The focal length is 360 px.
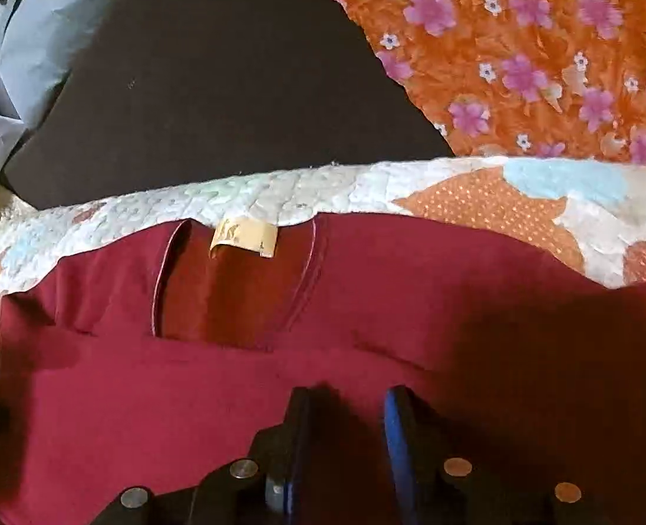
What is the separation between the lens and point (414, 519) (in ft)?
0.20

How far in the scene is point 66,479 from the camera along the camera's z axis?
11.9 cm

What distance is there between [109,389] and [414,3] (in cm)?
27.4

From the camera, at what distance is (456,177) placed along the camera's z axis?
21.8 centimetres

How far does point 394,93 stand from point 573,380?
210 millimetres

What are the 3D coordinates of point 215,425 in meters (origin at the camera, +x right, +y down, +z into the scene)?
(-0.042, 0.061, 0.124)

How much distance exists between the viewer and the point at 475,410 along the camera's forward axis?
10.7cm

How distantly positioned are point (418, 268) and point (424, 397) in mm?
58

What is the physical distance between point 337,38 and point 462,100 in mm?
95

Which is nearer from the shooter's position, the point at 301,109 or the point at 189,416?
the point at 189,416

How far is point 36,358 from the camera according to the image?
17.4 centimetres

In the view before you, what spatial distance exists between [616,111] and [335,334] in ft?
0.81

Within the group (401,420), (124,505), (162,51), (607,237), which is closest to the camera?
(124,505)

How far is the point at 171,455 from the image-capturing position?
0.12m

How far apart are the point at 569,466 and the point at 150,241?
0.820ft

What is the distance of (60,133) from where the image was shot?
0.34 meters

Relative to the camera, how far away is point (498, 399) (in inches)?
4.22

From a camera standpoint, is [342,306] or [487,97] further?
[487,97]

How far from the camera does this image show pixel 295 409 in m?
0.10

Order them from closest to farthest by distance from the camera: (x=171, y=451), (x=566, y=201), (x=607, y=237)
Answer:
(x=171, y=451) → (x=607, y=237) → (x=566, y=201)

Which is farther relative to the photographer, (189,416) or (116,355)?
(116,355)

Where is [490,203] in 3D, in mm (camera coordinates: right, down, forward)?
(94, -36, 190)

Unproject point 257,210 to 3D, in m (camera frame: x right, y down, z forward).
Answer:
(-0.043, -0.035, 0.236)
